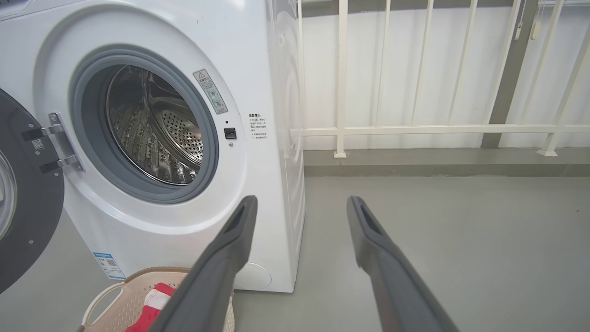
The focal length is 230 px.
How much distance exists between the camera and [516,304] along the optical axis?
1.770 feet

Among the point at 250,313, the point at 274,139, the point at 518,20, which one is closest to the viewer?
the point at 274,139

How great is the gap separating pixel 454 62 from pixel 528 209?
75.6 centimetres

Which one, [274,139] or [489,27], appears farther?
[489,27]

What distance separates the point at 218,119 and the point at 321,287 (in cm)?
51.0

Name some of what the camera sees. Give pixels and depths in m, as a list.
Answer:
- white railing [414,128]: 1.208 m
- cream basket [124,294]: 0.513 m
- white washing machine [257,60]: 0.350 m

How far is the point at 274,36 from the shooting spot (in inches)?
14.20

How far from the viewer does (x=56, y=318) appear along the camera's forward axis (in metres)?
0.582

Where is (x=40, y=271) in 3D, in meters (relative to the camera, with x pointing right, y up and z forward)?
(-0.885, -0.301, 0.743)

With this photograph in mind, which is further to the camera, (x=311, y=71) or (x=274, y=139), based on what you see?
(x=311, y=71)

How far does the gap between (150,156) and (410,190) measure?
1074mm

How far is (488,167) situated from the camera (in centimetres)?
110.9

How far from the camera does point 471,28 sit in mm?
1014

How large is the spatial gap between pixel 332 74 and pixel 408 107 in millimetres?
444

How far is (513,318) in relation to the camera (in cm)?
50.9

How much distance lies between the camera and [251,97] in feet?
1.231

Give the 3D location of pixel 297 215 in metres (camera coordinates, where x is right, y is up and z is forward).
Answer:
(0.007, -0.089, 0.662)

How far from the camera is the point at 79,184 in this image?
0.518 m
